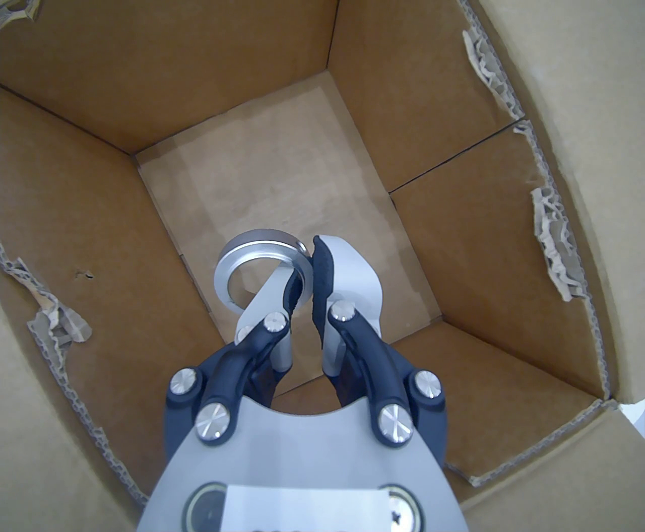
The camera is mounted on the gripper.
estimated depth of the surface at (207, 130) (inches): 9.2
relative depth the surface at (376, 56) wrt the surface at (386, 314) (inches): -3.7
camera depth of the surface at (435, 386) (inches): 2.7
